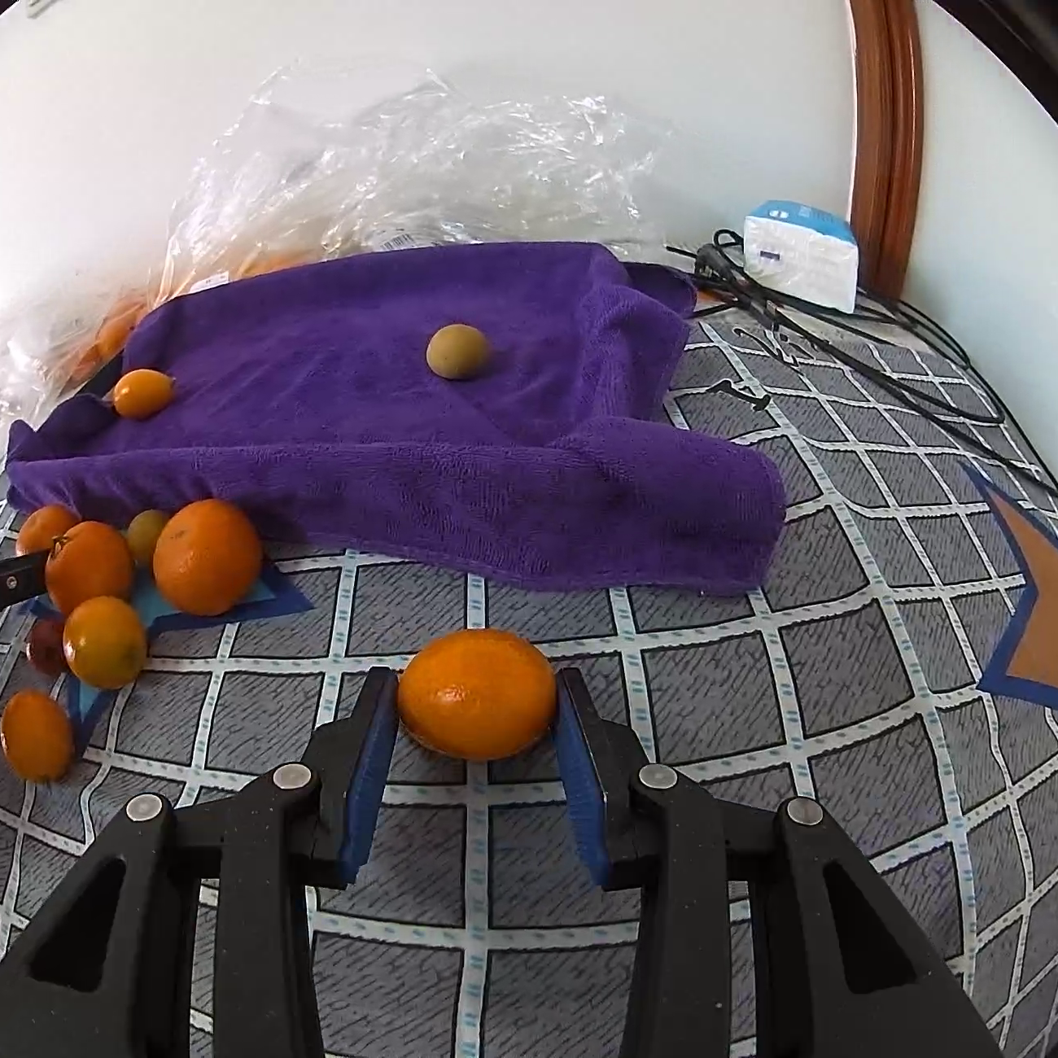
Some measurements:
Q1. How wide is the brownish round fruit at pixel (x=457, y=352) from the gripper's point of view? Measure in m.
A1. 0.029 meters

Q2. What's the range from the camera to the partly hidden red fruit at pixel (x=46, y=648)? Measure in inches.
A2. 5.5 inches

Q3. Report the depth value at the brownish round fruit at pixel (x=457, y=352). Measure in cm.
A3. 20.7 centimeters

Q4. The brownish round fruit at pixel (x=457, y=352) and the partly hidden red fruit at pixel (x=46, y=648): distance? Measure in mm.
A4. 213 millimeters

